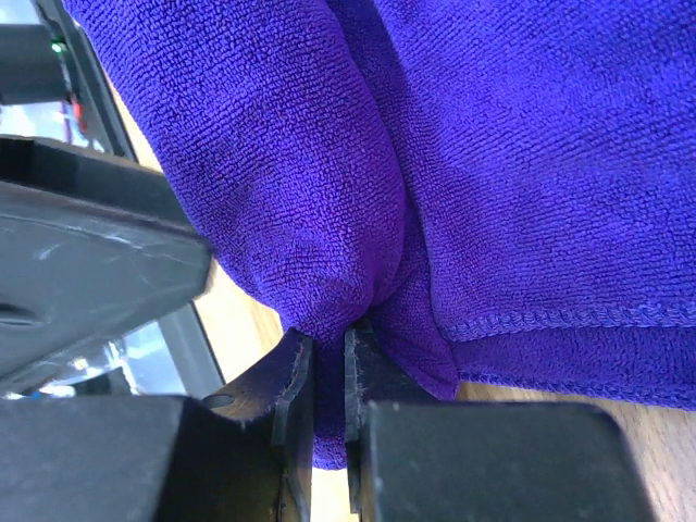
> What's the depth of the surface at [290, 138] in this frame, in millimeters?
112mm, roughly.
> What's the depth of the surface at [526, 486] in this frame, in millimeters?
30mm, roughly.
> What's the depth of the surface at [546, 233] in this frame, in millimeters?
109mm, roughly.
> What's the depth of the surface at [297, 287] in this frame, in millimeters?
121mm, roughly.
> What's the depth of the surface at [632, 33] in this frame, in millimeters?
83mm, roughly.
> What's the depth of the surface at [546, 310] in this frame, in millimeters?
114mm, roughly.
